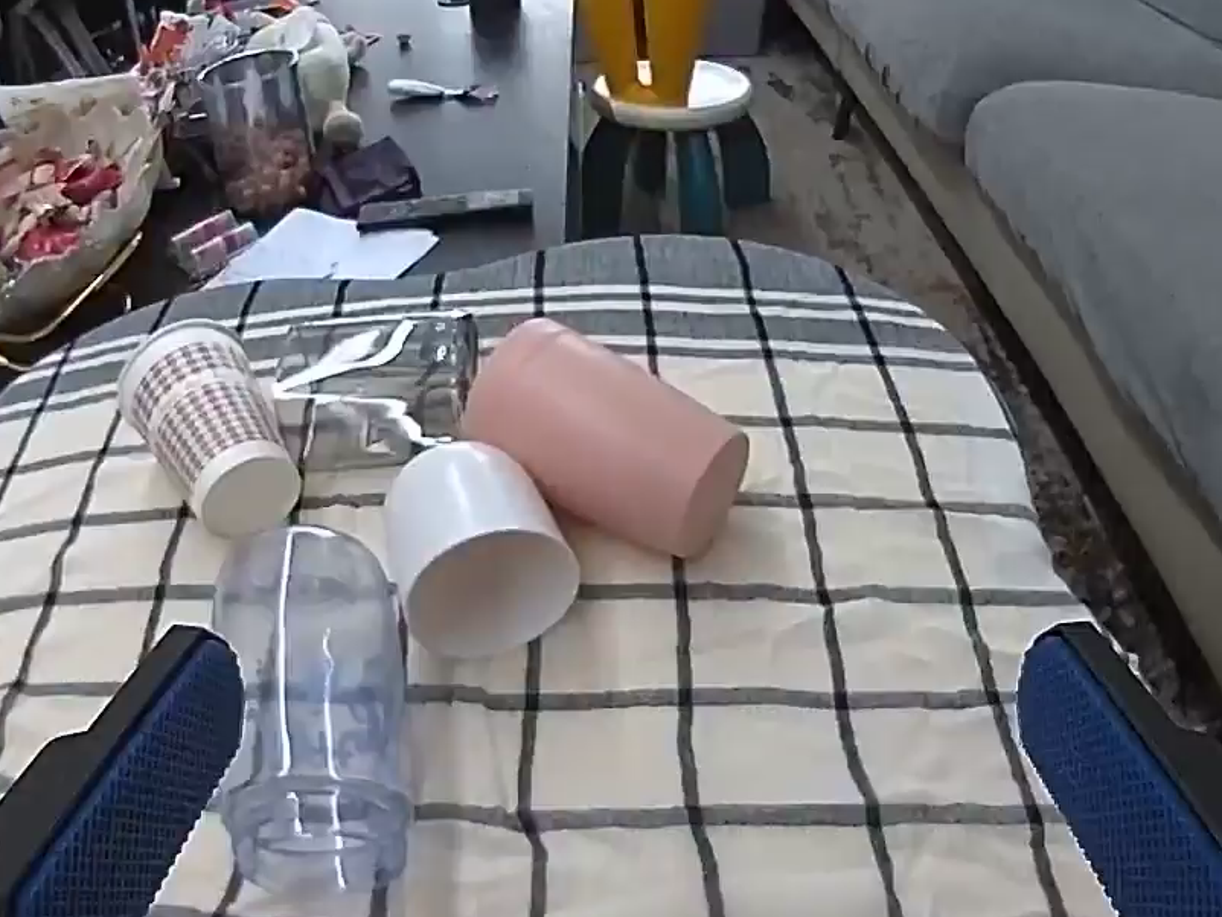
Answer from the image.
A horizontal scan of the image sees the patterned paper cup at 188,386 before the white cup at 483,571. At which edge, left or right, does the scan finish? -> right
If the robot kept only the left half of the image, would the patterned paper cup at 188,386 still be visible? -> yes
